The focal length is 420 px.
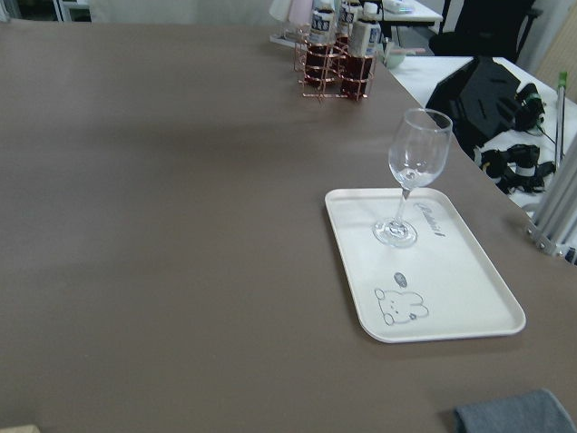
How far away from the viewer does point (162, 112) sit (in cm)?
92.2

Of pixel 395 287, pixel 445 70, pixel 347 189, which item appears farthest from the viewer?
pixel 445 70

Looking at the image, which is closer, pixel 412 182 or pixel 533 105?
pixel 412 182

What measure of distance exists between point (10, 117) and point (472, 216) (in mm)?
924

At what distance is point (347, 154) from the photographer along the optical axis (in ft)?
2.716

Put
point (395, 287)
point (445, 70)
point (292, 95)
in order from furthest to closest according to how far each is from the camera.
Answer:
point (445, 70) → point (292, 95) → point (395, 287)

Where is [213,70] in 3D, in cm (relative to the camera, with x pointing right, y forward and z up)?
(-19.8, 110.9, 38.6)

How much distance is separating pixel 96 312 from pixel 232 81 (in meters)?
0.717

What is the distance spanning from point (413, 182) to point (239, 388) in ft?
1.145

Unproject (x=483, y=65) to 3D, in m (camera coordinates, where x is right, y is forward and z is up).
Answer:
(0.495, 1.062, 0.383)

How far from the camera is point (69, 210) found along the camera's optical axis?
66.2 cm

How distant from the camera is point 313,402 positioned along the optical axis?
1.470 feet

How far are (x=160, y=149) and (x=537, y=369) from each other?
2.290ft

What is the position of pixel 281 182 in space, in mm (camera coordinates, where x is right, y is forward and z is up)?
(-12, 748, 62)

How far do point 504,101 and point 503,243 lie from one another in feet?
1.951

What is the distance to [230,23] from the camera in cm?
142.8

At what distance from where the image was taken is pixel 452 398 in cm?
45.8

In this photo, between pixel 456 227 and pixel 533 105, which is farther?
pixel 533 105

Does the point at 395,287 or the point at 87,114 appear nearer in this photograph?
the point at 395,287

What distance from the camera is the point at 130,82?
1.029m

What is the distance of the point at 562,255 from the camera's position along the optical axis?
639 mm

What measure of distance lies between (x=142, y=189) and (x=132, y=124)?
23.1 centimetres

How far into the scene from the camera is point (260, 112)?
37.21 inches
